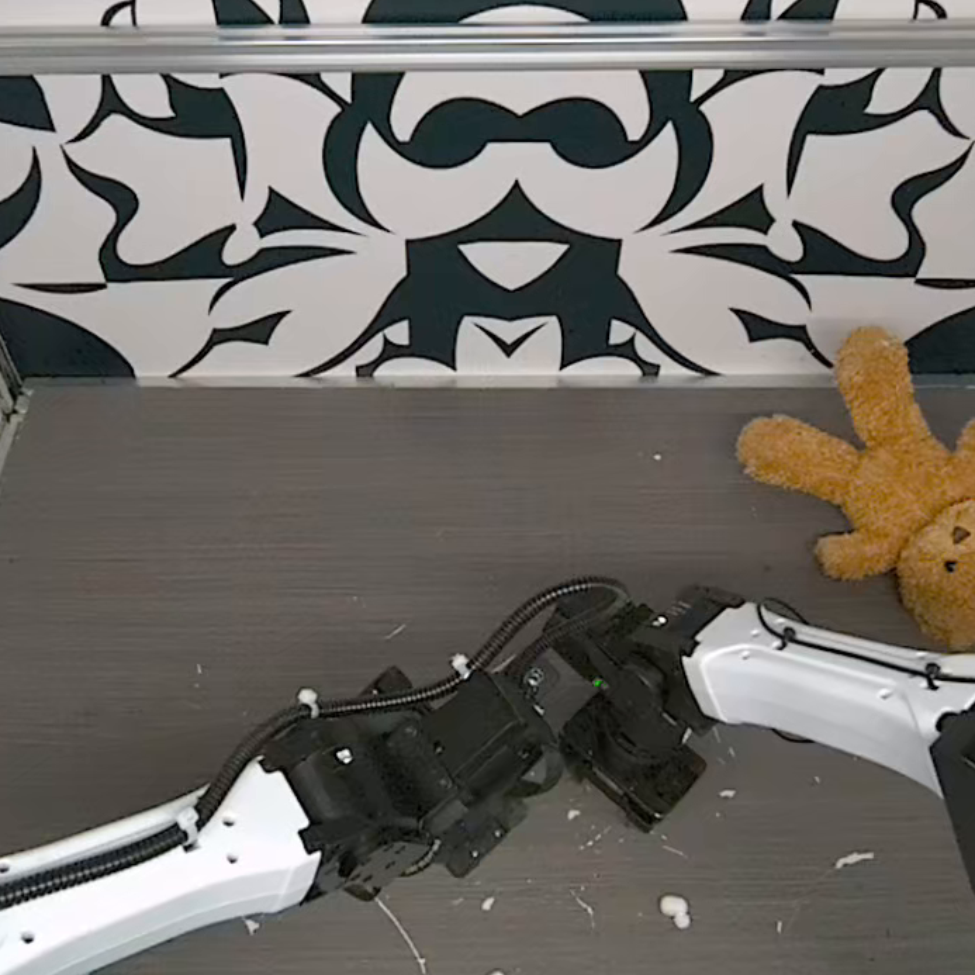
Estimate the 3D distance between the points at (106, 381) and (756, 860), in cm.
88.7
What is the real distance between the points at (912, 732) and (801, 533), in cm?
59.1
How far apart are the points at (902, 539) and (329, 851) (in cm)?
72.7
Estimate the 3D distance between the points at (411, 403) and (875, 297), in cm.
54.0
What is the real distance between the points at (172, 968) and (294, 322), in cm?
68.6
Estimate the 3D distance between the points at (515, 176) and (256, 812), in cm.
76.1
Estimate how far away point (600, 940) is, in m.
0.853
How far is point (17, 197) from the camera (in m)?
1.089
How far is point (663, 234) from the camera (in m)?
1.140
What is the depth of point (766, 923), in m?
0.858
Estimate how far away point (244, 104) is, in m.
1.018
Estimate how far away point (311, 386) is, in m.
1.270
